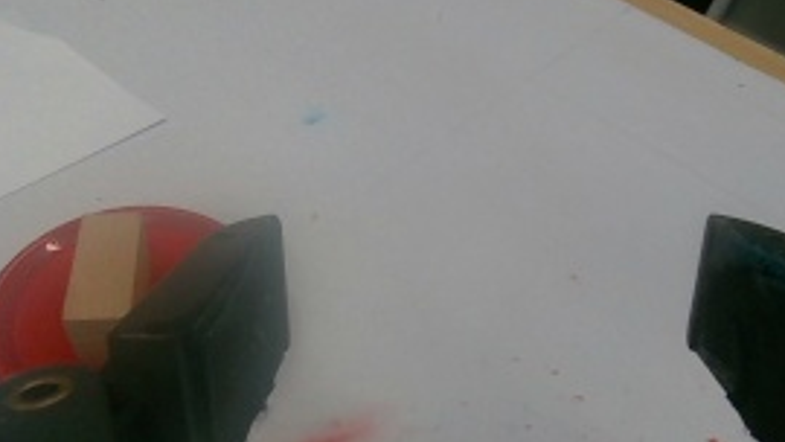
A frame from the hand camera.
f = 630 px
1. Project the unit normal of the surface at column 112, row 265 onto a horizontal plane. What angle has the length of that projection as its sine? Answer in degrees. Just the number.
4
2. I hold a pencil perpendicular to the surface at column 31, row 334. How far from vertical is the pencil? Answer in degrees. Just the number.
2
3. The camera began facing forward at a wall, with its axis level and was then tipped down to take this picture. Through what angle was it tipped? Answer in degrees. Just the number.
45
